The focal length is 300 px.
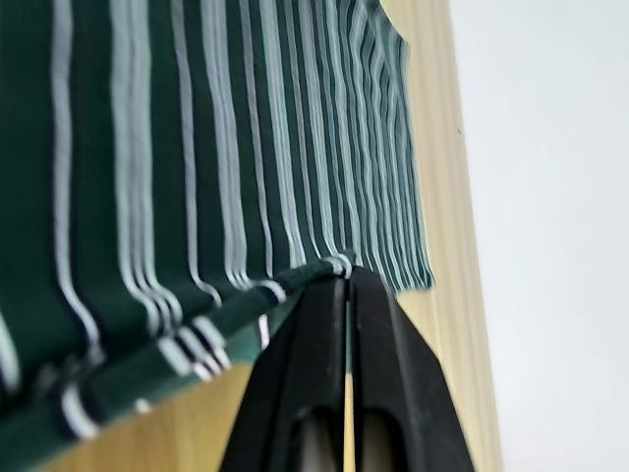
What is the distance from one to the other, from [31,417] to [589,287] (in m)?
0.74

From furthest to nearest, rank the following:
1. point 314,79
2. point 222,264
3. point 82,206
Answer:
1. point 314,79
2. point 222,264
3. point 82,206

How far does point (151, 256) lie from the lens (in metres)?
0.11

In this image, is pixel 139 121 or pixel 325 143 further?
pixel 325 143

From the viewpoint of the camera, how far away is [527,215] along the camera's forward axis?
597 millimetres

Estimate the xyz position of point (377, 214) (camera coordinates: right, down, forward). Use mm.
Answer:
(55, -37, 292)

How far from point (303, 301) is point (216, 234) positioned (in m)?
0.07

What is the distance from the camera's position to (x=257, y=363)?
61mm

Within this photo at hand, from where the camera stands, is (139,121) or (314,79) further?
(314,79)

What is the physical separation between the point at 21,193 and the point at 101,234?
2.3 cm

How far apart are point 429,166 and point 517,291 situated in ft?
1.20

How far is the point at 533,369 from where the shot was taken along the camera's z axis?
602 millimetres

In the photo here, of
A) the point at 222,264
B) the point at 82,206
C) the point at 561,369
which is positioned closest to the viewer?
the point at 82,206

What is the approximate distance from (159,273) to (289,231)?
0.250ft

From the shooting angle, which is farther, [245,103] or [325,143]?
[325,143]

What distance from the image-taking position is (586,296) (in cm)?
55.5

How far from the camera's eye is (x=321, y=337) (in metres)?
0.06

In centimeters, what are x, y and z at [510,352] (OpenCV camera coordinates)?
(39.1, 20.7, 62.0)

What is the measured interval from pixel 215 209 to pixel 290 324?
0.08 meters

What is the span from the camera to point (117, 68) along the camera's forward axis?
0.11 meters

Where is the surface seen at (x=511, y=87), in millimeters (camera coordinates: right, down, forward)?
(374, -327, 588)

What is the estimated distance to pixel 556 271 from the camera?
0.58 meters

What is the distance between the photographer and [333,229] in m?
0.22
